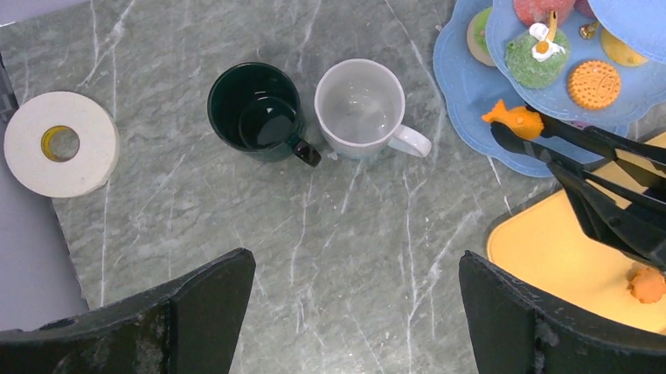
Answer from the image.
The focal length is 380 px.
Would a robot be mistaken if it reported that the dark green mug appears left of the green cupcake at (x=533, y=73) in the camera image? -> no
Poking the dark green mug so it drifts away from the orange biscuit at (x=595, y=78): right or left side, as the camera sees it? -> right
Turning the camera which way, right or left, would fail to move the green cupcake toward the centre of the frame? -> left
Is the gripper's left side, from the camera's view, the side facing the orange biscuit? -> no
